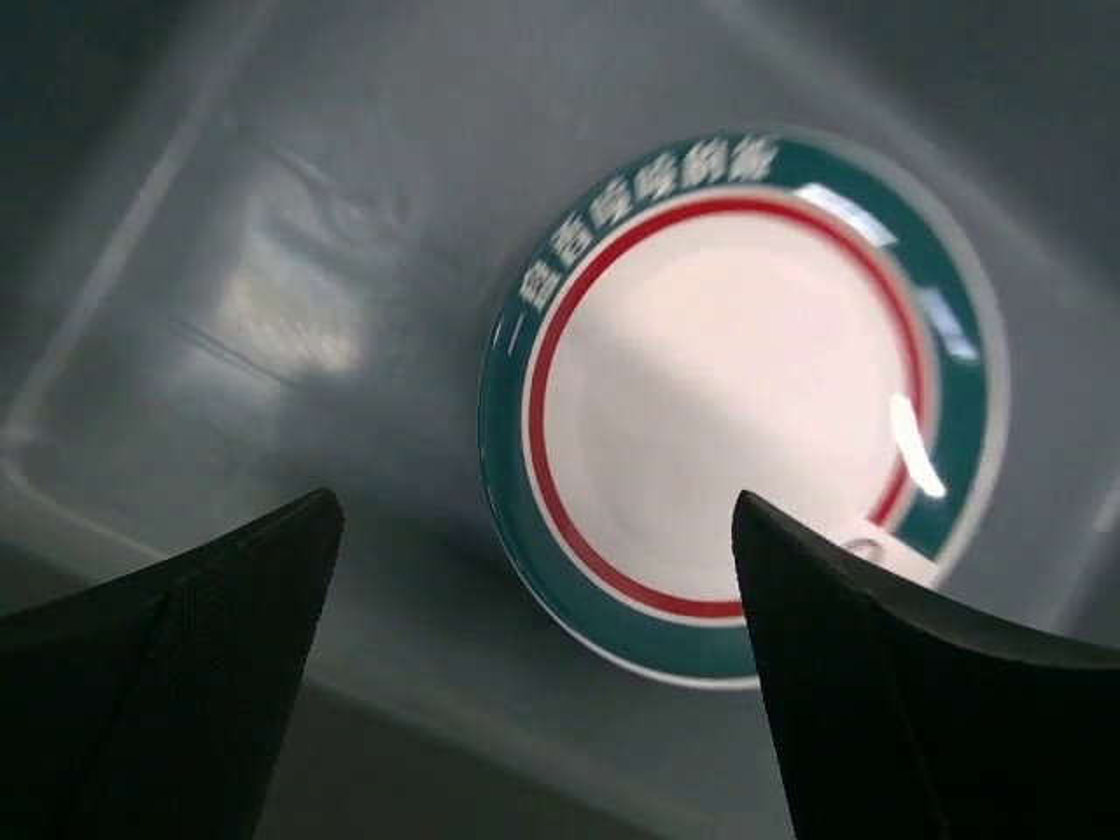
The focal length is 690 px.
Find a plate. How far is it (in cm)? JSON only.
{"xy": [756, 314], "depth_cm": 25.3}
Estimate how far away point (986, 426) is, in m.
0.264
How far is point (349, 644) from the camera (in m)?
0.265
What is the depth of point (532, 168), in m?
0.264
